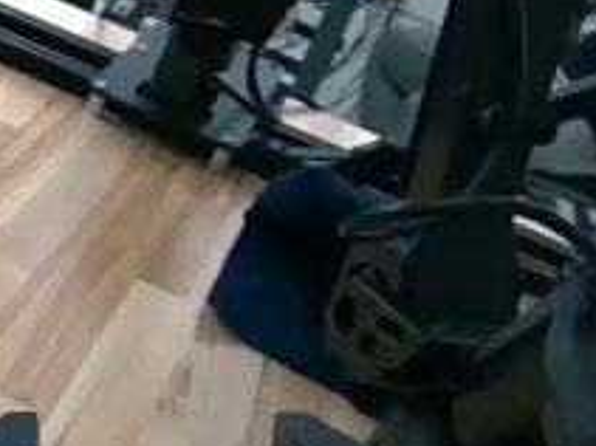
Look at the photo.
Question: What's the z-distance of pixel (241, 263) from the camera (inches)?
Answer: 24.0 in

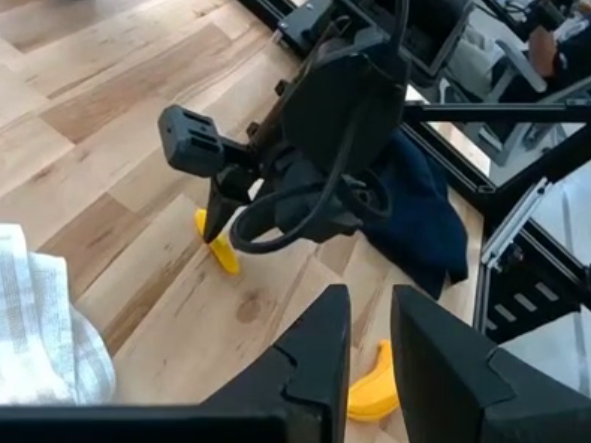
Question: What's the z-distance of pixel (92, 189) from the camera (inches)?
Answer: 16.0 in

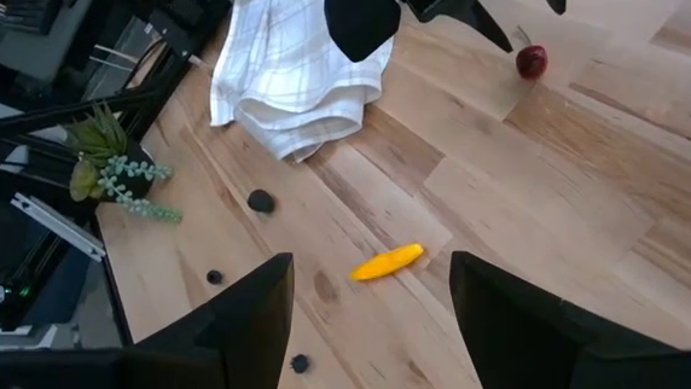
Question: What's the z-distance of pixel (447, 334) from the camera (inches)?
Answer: 10.9 in

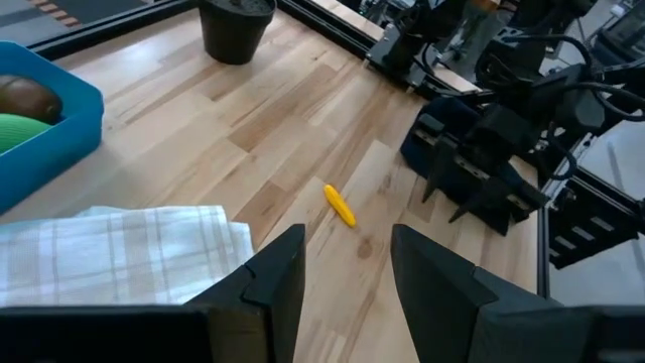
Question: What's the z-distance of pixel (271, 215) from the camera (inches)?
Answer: 15.7 in

